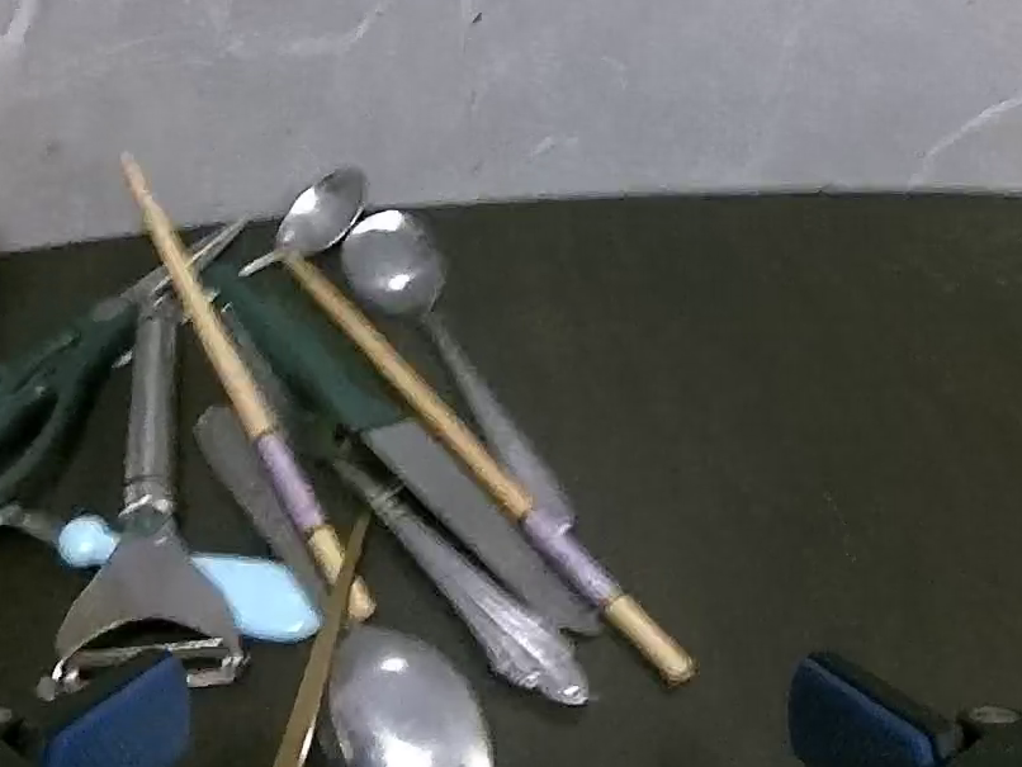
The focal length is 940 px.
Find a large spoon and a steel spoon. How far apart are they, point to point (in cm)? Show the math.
Large spoon: pixel (410, 738), depth: about 20.4 cm
Steel spoon: pixel (325, 212), depth: about 37.3 cm
Offset across the image: about 16.4 cm
Depth offset = 37.3 - 20.4 = 16.9 cm
Distance = sqrt(offset across the image^2 + depth offset^2) = sqrt(16.4^2 + 16.9^2) = 23.5 cm
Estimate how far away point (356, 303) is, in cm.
34.2
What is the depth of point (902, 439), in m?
0.29
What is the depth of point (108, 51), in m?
0.33
